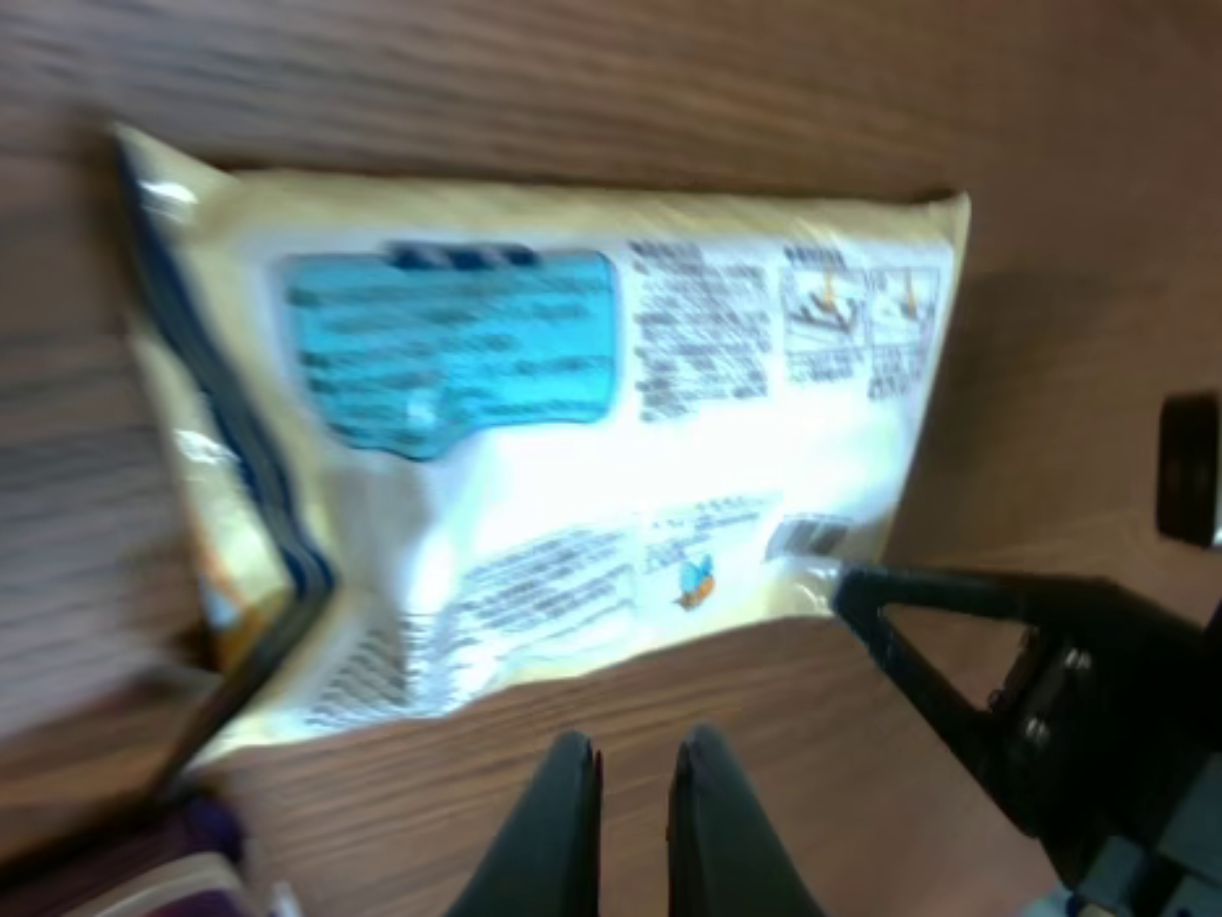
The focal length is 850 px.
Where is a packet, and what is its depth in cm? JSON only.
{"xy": [539, 403], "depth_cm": 15.5}
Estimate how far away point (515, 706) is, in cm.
24.4
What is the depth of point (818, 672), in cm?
33.5
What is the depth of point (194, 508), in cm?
16.4
